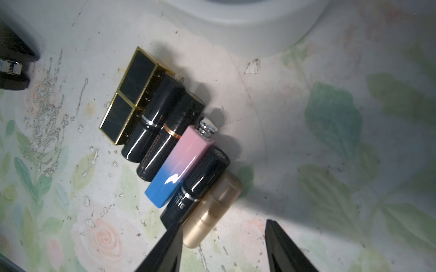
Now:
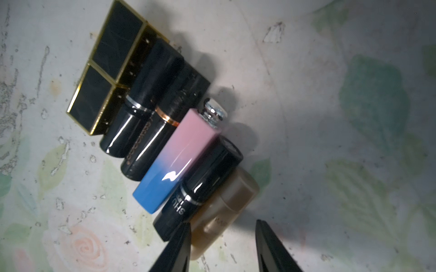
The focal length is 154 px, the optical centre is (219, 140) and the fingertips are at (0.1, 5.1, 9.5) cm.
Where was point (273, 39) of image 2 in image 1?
[251, 71]
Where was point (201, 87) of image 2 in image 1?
[197, 109]
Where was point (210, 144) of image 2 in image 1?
[204, 152]
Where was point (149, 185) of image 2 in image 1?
[158, 185]
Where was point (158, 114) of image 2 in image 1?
[165, 129]
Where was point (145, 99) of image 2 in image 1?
[156, 118]
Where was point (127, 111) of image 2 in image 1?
[142, 126]
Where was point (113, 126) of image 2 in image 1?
[131, 138]
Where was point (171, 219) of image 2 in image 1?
[174, 212]
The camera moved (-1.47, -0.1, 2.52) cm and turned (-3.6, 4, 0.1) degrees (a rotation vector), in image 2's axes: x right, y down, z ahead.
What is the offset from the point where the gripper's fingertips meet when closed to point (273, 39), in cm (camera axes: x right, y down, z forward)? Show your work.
Match in image 1: (251, 71)
Lens distortion: small
Corrected for the turn = (251, 71) rotated by (3.6, -4, -0.1) degrees = (241, 60)
Disparity in x = 241 - 273 = -32 px
Pixels from centre = 241 - 219 = 22 px
Depth = (focal length × move right - pixels from centre × move ahead) / disparity = (154 × (-1.47) - 22 × 2.52) / (-32) = (-226.38 - 55.44) / (-32) = -281.82 / (-32) = 8.8 cm
Right of the camera ≈ 3.0 cm
Down from the camera ≈ -5.4 cm
Offset = (right, down, depth) - fingertips = (3.0, -5.4, 8.8) - (0.1, 5.1, 9.5) = (2.9, -10.5, -0.7) cm
Between the fingers? no
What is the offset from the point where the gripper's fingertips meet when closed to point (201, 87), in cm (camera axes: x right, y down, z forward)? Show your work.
Match in image 1: (197, 109)
Lens distortion: small
Corrected for the turn = (197, 109) rotated by (3.6, -4, -0.1) degrees = (185, 98)
Disparity in x = 185 - 201 = -16 px
Pixels from centre = 185 - 219 = -34 px
Depth = (focal length × move right - pixels from centre × move ahead) / disparity = (154 × (-1.47) - (-34) × 2.52) / (-16) = (-226.38 - (-85.68)) / (-16) = -140.7 / (-16) = 8.8 cm
Right of the camera = (x - centre x) × depth / focal length = (201 - 219) × 8.8 / 154 = -1.0 cm
Down from the camera = (y - centre y) × depth / focal length = (87 - 140) × 8.8 / 154 = -3.0 cm
Offset = (right, down, depth) - fingertips = (-1.0, -3.0, 8.8) - (0.1, 5.1, 9.5) = (-1.1, -8.1, -0.7) cm
Between the fingers? no
